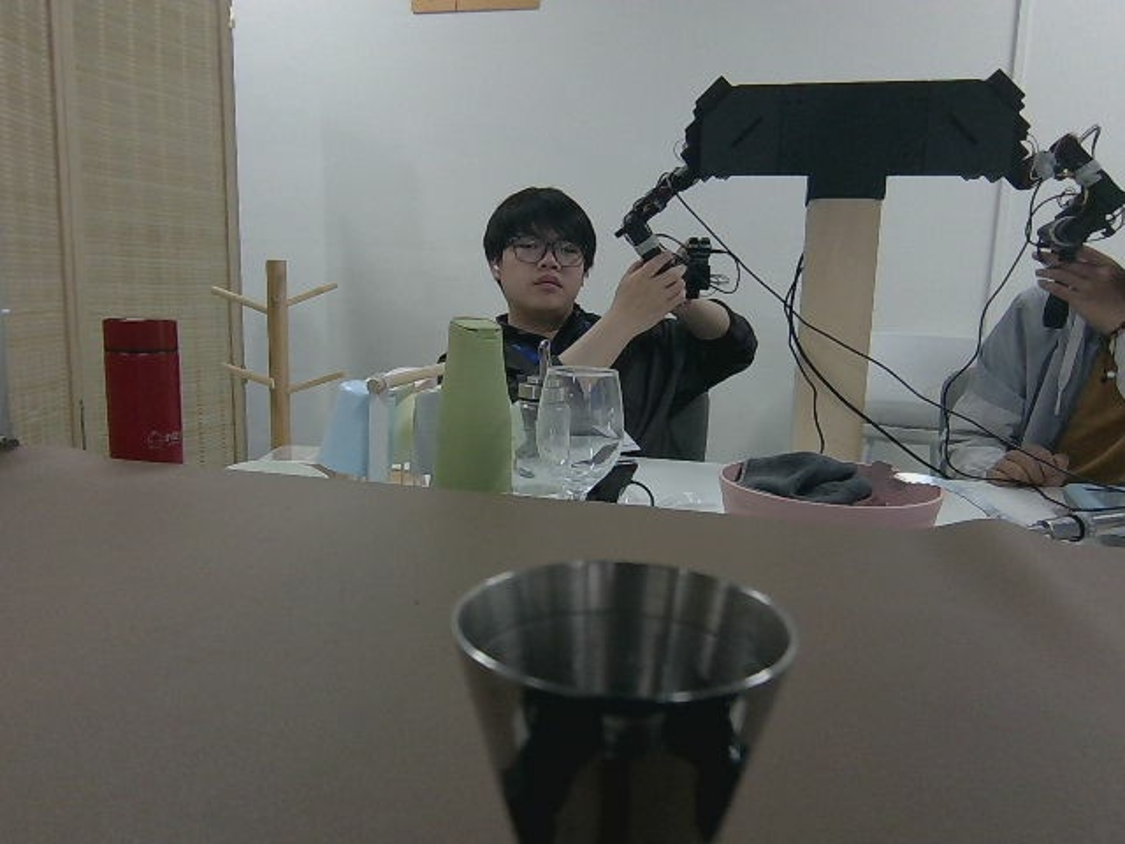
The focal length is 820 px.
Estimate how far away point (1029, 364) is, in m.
1.409
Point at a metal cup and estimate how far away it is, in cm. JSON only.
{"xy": [626, 711], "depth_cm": 16.6}
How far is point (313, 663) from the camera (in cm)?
34.9
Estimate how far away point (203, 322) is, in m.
1.840
